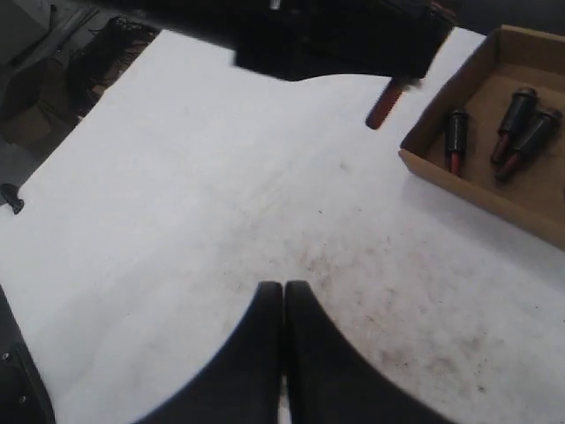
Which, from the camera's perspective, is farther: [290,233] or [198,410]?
[290,233]

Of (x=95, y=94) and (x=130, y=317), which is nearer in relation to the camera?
(x=130, y=317)

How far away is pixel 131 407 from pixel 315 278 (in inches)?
9.06

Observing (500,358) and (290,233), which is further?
(290,233)

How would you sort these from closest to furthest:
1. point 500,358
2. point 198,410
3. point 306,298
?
point 198,410 < point 306,298 < point 500,358

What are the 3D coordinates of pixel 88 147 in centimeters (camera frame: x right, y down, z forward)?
(-30.7, -7.0, 68.9)

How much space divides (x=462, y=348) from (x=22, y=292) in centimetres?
56.4

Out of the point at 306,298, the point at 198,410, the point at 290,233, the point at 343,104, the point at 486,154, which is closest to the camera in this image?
the point at 198,410

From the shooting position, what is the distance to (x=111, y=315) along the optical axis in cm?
50.8

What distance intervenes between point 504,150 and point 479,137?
1.24 inches

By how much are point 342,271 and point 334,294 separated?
0.88 inches

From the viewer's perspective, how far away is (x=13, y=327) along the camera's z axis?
1.895ft

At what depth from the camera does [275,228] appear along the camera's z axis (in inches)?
18.03

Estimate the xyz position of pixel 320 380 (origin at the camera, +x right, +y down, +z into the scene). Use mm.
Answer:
(6, 31, 72)

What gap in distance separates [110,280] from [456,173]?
413 millimetres

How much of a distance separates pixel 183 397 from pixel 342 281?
13.53 inches

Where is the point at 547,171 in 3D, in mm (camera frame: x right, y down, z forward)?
(217, -17, 358)

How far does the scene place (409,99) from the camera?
1.492 feet

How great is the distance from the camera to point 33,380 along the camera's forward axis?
0.51m

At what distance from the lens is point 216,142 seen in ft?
1.84

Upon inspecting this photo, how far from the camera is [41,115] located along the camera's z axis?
186.2 cm

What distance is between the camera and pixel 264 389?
0.07m

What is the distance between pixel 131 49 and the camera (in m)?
1.85
